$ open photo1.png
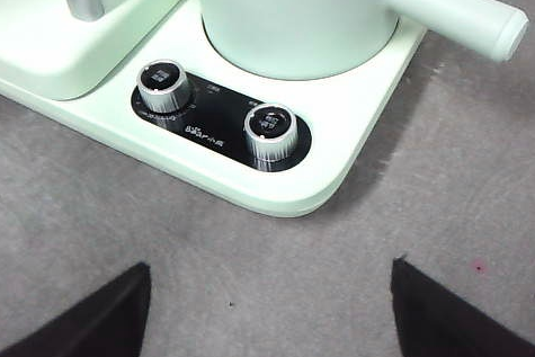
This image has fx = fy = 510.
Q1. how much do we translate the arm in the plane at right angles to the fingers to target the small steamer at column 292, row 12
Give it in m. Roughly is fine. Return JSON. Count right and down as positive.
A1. {"right_m": 0.01, "down_m": -0.04}

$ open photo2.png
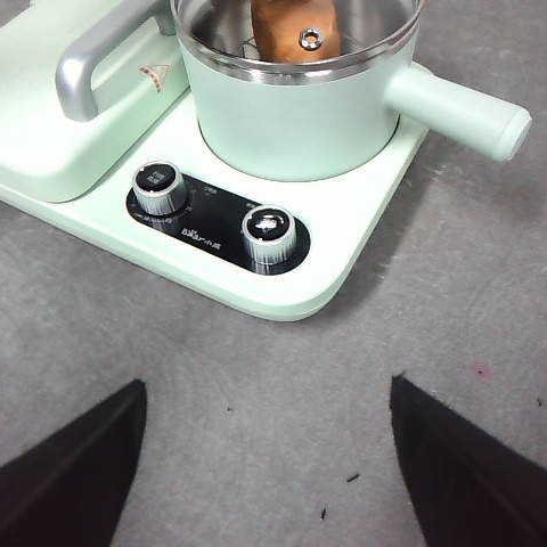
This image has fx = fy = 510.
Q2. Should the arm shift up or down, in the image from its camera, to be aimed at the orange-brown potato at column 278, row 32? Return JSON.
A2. {"value": "up"}

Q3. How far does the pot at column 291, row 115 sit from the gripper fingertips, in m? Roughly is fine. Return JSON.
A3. {"value_m": 0.23}

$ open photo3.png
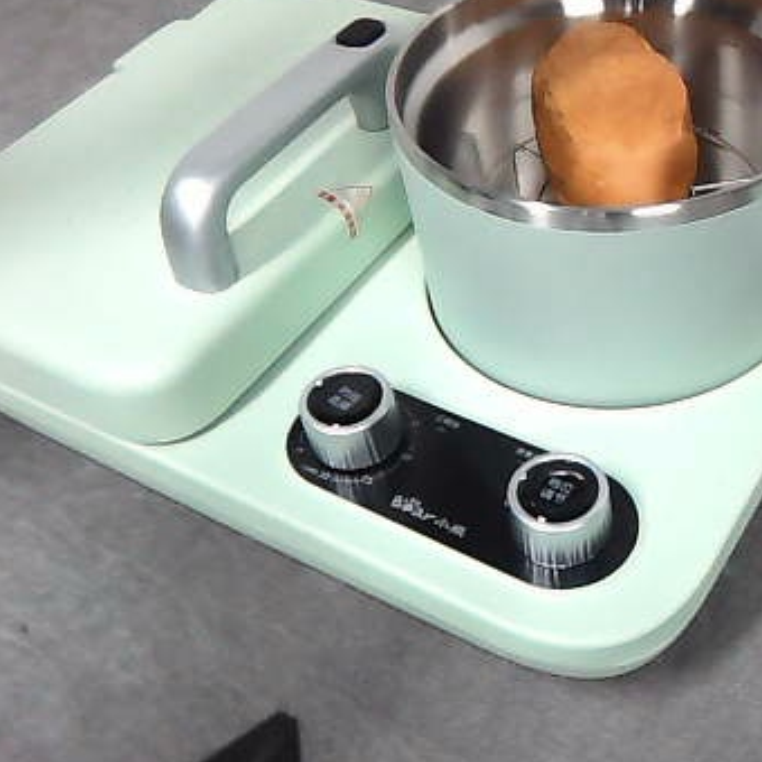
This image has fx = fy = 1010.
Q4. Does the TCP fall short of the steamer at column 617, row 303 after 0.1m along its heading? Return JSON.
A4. {"value": true}

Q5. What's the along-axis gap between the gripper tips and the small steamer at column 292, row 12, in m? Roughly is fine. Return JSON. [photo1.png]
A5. {"value_m": 0.22}

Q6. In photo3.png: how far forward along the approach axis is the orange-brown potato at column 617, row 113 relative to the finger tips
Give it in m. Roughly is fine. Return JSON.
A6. {"value_m": 0.26}

